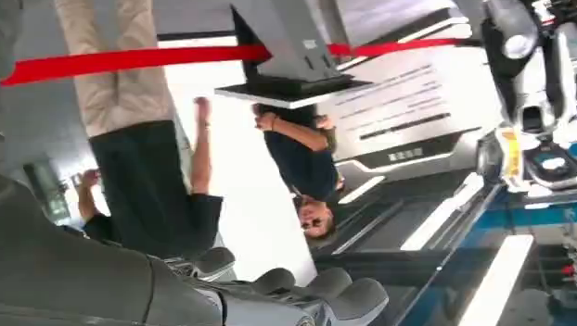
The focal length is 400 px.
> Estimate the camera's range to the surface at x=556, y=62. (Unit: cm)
160.2
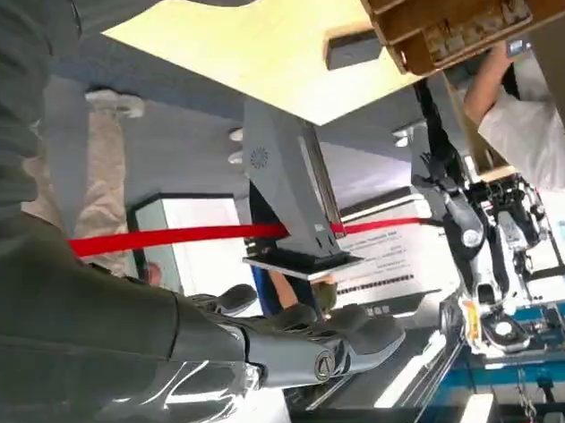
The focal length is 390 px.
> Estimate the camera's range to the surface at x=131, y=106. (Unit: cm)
204.5
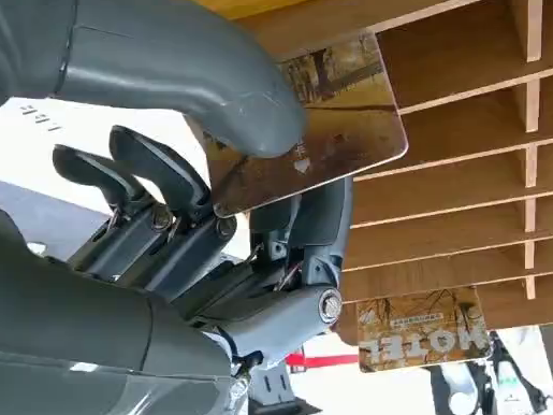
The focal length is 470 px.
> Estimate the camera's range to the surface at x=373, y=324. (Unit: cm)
21.7
